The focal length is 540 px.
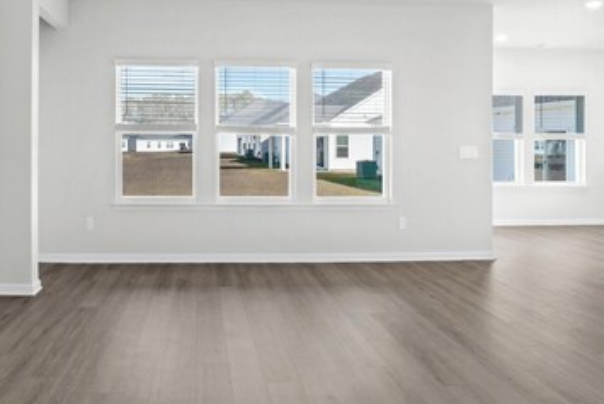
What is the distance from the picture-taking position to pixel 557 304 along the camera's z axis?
451 centimetres

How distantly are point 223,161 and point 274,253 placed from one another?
1.11 meters

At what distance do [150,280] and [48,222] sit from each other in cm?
141

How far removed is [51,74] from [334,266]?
3514 millimetres

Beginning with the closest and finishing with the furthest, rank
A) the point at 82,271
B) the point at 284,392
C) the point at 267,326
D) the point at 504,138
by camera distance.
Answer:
the point at 284,392 → the point at 267,326 → the point at 82,271 → the point at 504,138

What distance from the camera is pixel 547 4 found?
583cm

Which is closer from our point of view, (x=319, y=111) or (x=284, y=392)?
(x=284, y=392)

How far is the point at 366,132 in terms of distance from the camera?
232 inches

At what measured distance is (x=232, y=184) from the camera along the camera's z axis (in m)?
5.78

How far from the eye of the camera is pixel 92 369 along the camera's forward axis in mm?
3028

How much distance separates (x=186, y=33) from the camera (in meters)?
5.48

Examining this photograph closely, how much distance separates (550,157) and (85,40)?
7.20 metres

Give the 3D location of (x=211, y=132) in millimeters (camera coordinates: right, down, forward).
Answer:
(-962, -747, 5653)

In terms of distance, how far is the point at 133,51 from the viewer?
542 cm

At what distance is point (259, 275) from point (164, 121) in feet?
6.19

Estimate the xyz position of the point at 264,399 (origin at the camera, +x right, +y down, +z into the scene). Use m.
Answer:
(-0.19, 0.94, 2.74)

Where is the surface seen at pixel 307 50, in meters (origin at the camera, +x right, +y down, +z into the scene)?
(0.05, -1.63, 5.69)

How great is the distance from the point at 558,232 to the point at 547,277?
307 centimetres

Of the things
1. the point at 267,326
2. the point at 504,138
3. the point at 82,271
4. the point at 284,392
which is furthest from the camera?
the point at 504,138

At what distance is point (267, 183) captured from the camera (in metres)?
5.85

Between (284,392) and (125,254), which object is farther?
(125,254)

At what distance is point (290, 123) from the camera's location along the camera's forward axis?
228 inches

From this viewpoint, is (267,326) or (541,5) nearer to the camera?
(267,326)
